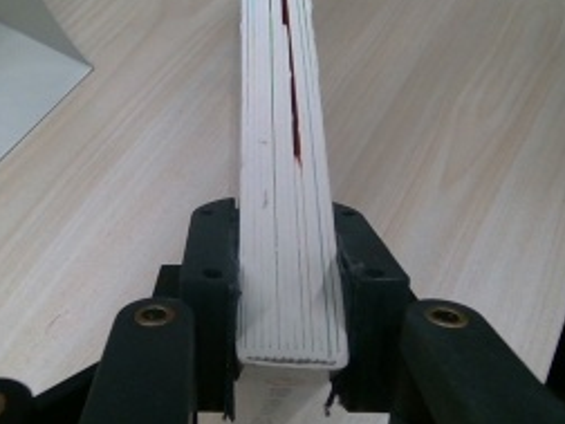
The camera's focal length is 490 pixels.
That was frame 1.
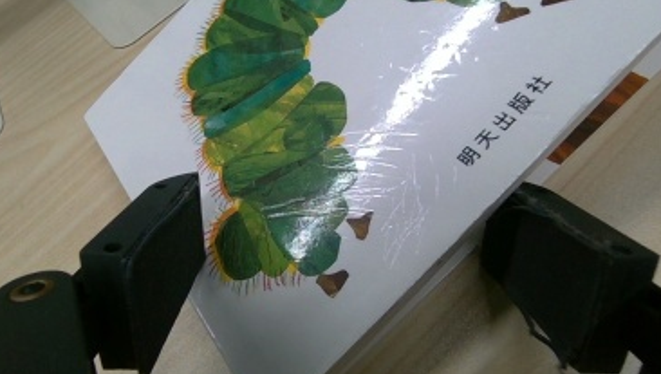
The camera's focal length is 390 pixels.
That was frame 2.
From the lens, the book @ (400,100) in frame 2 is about 9 cm away.
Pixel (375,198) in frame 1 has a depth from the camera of 24 cm.
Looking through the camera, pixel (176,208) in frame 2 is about 8 cm away.
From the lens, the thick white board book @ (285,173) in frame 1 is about 11 cm away.
